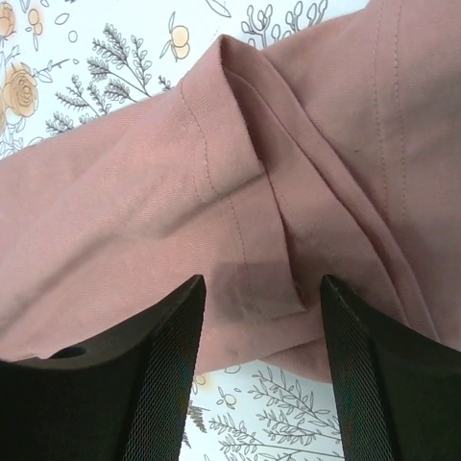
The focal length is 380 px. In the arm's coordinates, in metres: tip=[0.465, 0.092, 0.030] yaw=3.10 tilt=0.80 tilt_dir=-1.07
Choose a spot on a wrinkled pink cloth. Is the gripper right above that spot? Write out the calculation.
Wrinkled pink cloth: at (338, 151)
Going straight down, the gripper lands at: (263, 282)
Offset right in the picture: about 0.027 m
Offset up in the picture: about 0.051 m
Picture right, in the arm's axes = (cos(yaw), sin(yaw)) = (cos(3.10), sin(3.10)) = (-0.999, 0.042)
Picture up, in the arm's axes = (-sin(yaw), cos(yaw)) = (-0.042, -0.999)
Move = offset right * picture right + offset up * picture up = 0.027 * (-0.999, 0.042) + 0.051 * (-0.042, -0.999) = (-0.029, -0.050) m
Target = tip + move = (0.465, 0.092) + (-0.029, -0.050) = (0.436, 0.042) m
Distance to move = sqrt((-0.029)^2 + (-0.050)^2) = 0.058 m
Lined up (within 0.02 m)? 0.058 >= 0.02, so no
